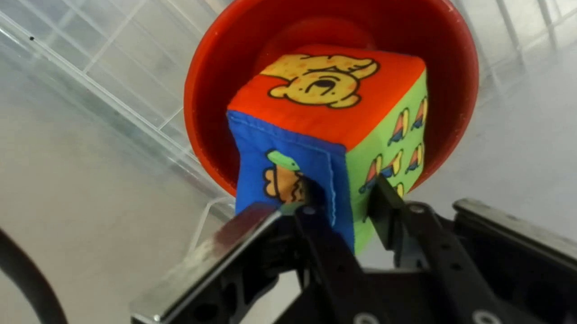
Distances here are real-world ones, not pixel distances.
Between pixel (112,310) and pixel (244,115), the distance is fourteen centimetres.
Looking through the camera, pixel (244,115) is about fifteen centimetres away.
Pixel (112,310) has a depth from the camera of nineteen centimetres.
